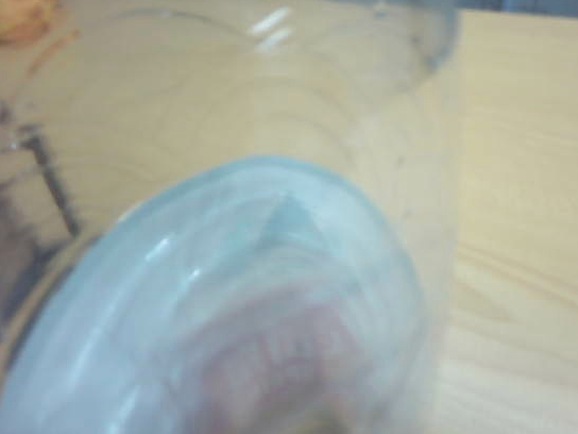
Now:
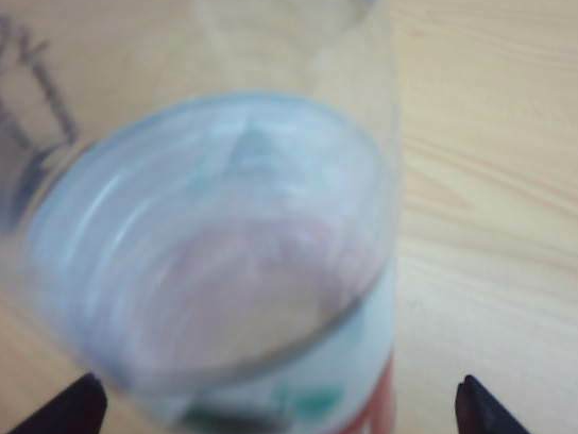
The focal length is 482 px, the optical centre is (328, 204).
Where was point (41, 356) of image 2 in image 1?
out of view
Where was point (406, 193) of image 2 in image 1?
[439, 302]
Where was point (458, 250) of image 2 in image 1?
[503, 376]
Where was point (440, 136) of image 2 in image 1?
[474, 236]
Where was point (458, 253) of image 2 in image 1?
[503, 380]
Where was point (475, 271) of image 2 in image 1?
[525, 405]
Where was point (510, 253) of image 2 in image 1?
[565, 382]
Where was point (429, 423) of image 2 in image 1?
out of view
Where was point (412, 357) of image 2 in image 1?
out of view
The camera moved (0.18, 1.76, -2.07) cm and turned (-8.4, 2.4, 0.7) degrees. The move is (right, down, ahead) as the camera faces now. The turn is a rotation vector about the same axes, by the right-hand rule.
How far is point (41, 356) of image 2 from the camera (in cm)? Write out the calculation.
In image 1: out of view, so can't triangulate
Estimated depth ~ 21.0 cm
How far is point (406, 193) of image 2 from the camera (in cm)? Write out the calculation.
In image 1: (439, 302)
Lens distortion: small
Without the rotation = (439, 302) rotated by (8.4, -2.4, -0.7) degrees = (417, 228)
Shift in y = 228 - 193 = 35 px
Pixels from centre = 228 - 204 = 24 px
Depth = (focal length * move down - pixels from centre * move ahead) / shift = (482 * 1.76 - 24 * (-2.07)) / 35 = (848.32 - (-49.68)) / 35 = 898 / 35 = 25.7 cm
